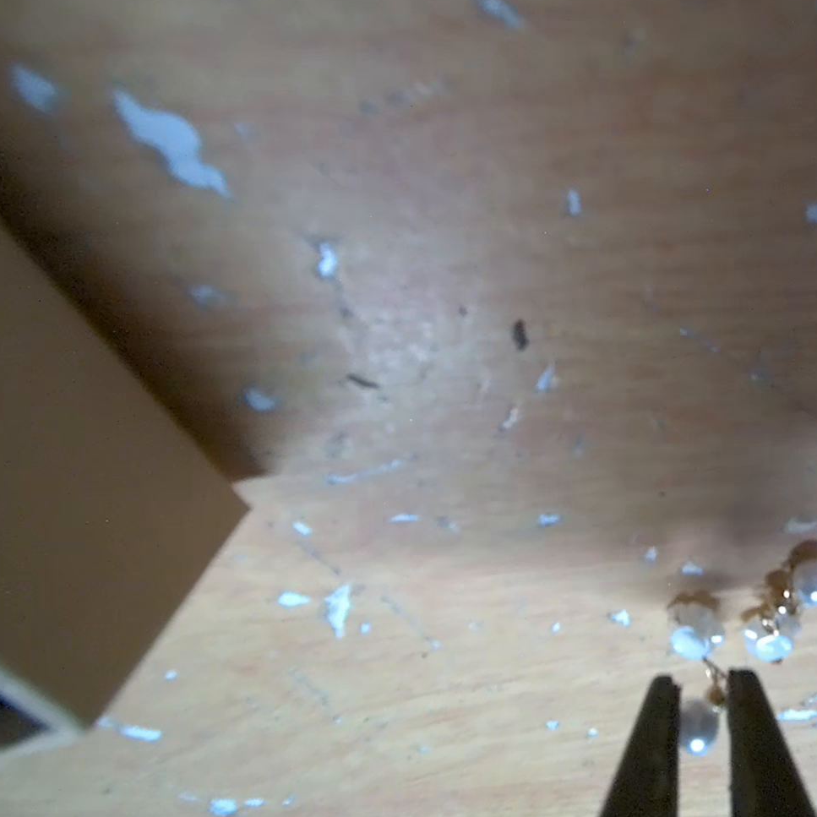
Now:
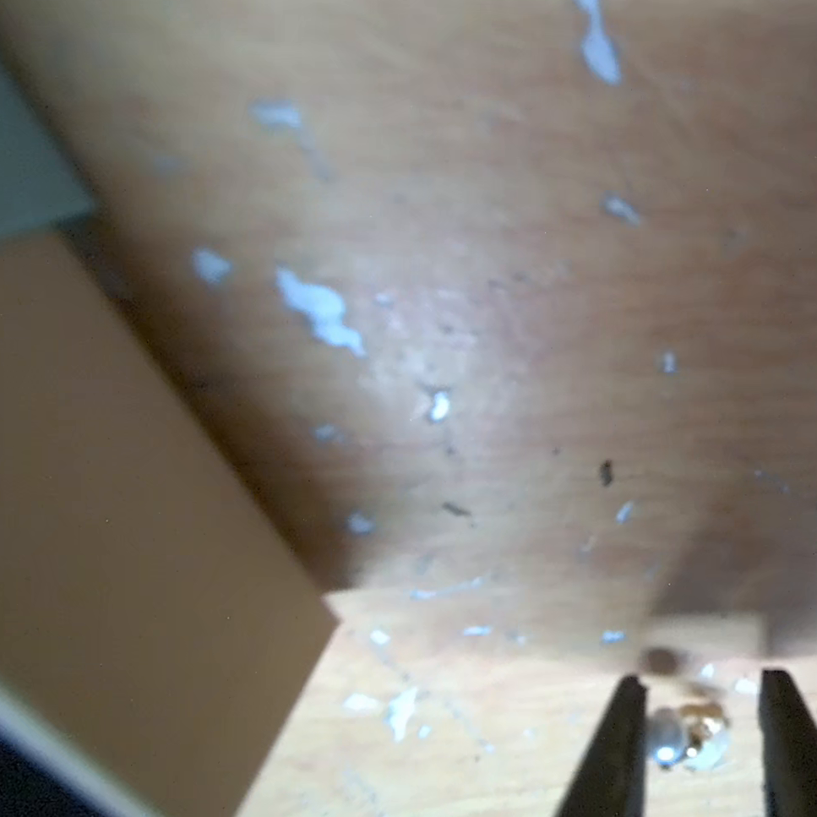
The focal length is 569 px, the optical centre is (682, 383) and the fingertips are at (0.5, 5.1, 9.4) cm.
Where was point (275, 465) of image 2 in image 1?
[155, 335]
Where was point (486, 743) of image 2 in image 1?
[431, 638]
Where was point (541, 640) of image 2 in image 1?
[474, 527]
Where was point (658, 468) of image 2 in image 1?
[575, 328]
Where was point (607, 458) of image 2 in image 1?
[518, 317]
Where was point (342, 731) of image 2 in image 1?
[280, 630]
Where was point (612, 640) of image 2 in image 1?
[548, 524]
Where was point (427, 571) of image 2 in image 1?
[342, 453]
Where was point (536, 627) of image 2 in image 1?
[466, 512]
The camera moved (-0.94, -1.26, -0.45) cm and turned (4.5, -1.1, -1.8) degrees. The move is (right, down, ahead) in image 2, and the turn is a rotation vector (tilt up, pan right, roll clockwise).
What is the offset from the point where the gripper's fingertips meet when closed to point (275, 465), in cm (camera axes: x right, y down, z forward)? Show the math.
Same point in image 1: (155, 335)
Lens distortion: small
Without the rotation = (155, 335) rotated by (-4.5, 1.1, 1.8) degrees = (178, 364)
Shift in y = 364 − 465 = -101 px
Pixels from centre = 364 − 383 = -19 px
Depth = (focal length × move down − pixels from centre × move ahead) / shift = (569 × (-1.26) − (-19) × (-0.45)) / (-101) = (-716.94 − 8.55) / (-101) = -725.49 / (-101) = 7.2 cm
Right of the camera = (x − centre x) × depth / focal length = (275 − 682) × 7.2 / 569 = -5.2 cm
Down from the camera = (y − centre y) × depth / focal length = (465 − 383) × 7.2 / 569 = 1.0 cm
From the fingertips = (right, down, depth) − fingertips = (-5.2, 1.0, 7.2) − (0.5, 5.1, 9.4) = (-5.7, -4.1, -2.2) cm
Between the fingers? no
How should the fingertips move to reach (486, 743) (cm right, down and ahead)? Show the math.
Same point in image 1: (431, 638)
Lens distortion: small
Without the rotation = (431, 638) rotated by (-4.5, 1.1, 1.8) degrees = (426, 683)
Shift in x = 426 − 486 = -60 px
Pixels from centre = 426 − 682 = -256 px
Depth = (focal length × move right − pixels from centre × move ahead) / shift = (569 × (-0.94) − (-256) × (-0.45)) / (-60) = (-534.86 − 115.2) / (-60) = -650.06 / (-60) = 10.8 cm
Right of the camera ≈ -3.7 cm
Down from the camera ≈ 6.4 cm
From the fingertips = (right, down, depth) − fingertips = (-3.7, 6.4, 10.8) − (0.5, 5.1, 9.4) = (-4.2, 1.3, 1.4) cm
Between the fingers? maybe
